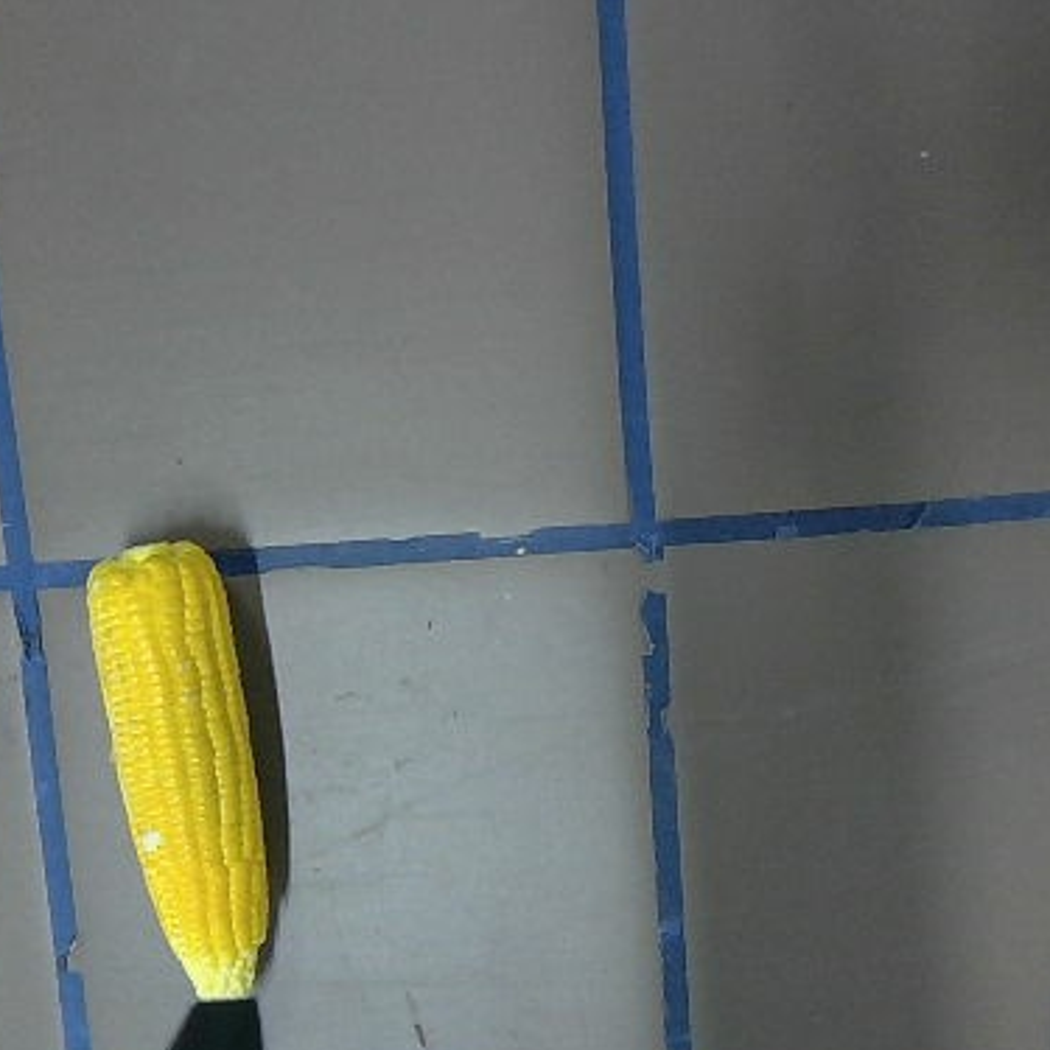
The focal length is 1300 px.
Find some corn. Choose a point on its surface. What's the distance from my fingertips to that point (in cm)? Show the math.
Where the fingertips would meet: pixel (648, 1025), depth ~ 16.0 cm
Corn: pixel (169, 679), depth ~ 46.6 cm
Ahead = object depth - fingertip depth = 46.6 - 16.0 = 30.6 cm
Right of the fingertips ~ -14.8 cm
Down from the fingertips ~ -1.5 cm
Straight-line distance = sqrt(ahead**2 + right**2 + down**2) = sqrt(30.6**2 + (-14.8)**2 + (-1.5)**2) = 34.0 cm
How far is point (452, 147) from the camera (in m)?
0.48
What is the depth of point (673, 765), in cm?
51.0
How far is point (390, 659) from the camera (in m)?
0.51
